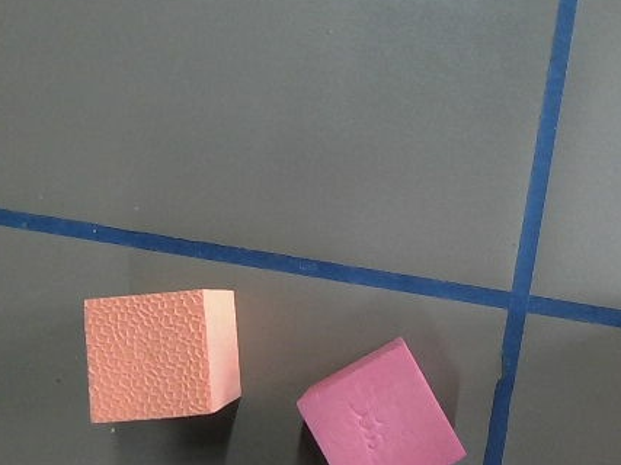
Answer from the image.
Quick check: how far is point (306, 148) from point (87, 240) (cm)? ~13.7 centimetres
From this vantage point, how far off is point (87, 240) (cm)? ~39.8 centimetres
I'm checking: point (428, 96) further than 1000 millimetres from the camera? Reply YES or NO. NO
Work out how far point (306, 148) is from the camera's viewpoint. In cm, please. ~38.8 centimetres
